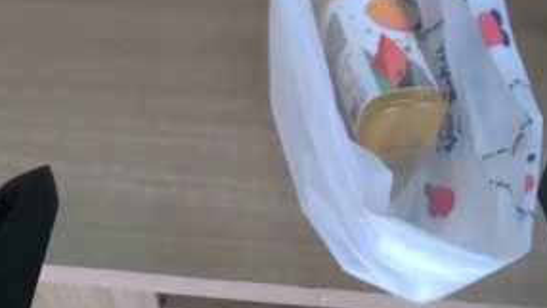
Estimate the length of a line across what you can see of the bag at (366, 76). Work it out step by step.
Physical span ≈ 16.5 cm
Edges: (273, 106), (512, 30)
Apparent span = √((512 - 273)² + (106 - 30)²) = 251 px
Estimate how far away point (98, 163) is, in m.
0.472
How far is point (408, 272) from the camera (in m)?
0.354
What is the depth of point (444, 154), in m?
0.452
